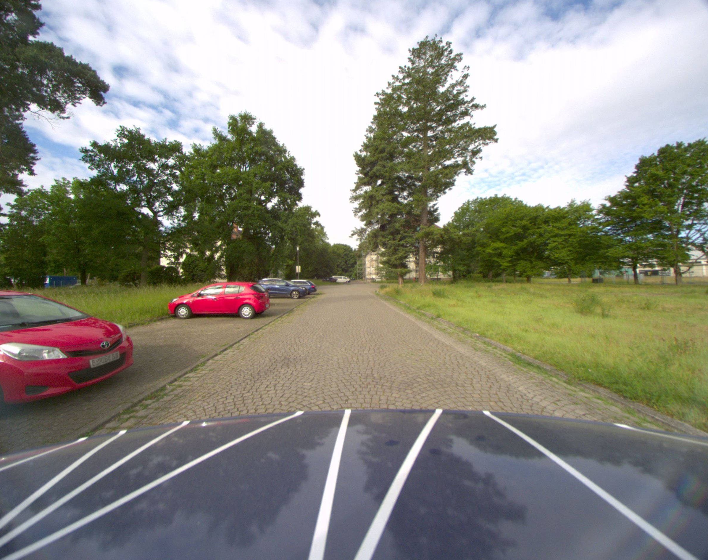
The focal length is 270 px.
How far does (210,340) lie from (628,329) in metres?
11.8

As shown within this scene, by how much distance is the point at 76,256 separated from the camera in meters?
42.5

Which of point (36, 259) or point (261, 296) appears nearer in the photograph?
point (261, 296)

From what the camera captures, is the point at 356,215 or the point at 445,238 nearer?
the point at 445,238

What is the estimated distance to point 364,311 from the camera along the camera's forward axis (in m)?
12.8

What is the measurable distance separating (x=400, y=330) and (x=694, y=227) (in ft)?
101

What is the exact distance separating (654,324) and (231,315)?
1426 cm

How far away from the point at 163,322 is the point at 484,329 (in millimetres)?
11398

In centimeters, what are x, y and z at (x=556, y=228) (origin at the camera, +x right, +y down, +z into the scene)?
(2348, -595, 3170)

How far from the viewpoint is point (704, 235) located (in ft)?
68.8

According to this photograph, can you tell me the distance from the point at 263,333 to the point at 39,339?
5355mm

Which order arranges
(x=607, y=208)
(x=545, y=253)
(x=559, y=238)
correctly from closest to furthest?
1. (x=607, y=208)
2. (x=559, y=238)
3. (x=545, y=253)

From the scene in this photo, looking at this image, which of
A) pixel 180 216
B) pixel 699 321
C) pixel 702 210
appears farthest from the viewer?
pixel 180 216

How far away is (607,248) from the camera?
88.0 ft

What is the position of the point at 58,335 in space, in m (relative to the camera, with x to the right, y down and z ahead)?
(-4.30, 0.81, 3.84)

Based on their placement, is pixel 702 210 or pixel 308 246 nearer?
pixel 702 210

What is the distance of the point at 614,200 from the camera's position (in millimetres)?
25881

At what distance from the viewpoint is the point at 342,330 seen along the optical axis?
840 cm

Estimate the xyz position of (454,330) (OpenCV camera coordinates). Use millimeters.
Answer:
(3033, 1517, 8306)

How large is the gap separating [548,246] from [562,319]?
97.7 ft

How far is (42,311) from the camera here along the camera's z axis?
427cm

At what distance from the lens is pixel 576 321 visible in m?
8.95

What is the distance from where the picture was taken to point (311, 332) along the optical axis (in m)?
8.32
